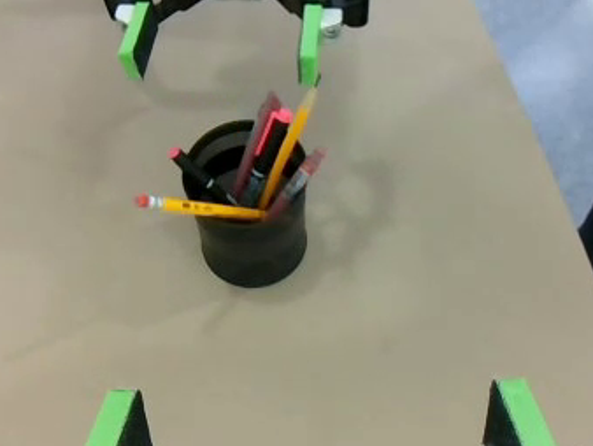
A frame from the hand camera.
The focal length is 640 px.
the spot at <332, 57> depth (from camera): 0.59 meters
nearer the camera, the spot at <109, 197> or the yellow pen at <200, 208>: the yellow pen at <200, 208>
estimated depth of the spot at <562, 255>: 0.49 meters
depth of the spot at <90, 2>: 0.64 meters
measured depth of the spot at <393, 11>: 0.62 meters
